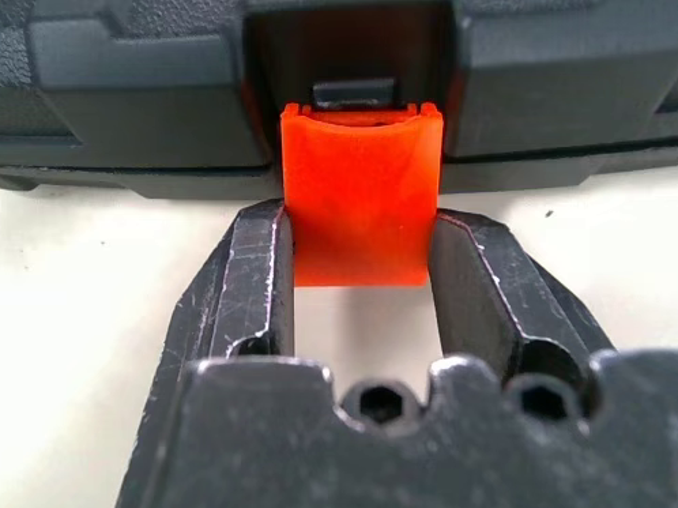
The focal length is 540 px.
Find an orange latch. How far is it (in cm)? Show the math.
Pixel: (360, 169)
Edge pixels: (285, 194), (437, 194)
Size in pixels = 437 - 285 = 152 px
Actual size ~ 2.7 cm
Distance = focal length * actual size / size in pixels = 540 * 2.7 / 152 = 9.6 cm
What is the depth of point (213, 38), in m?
0.082
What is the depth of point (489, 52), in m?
0.078
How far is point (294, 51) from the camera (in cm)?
8.9
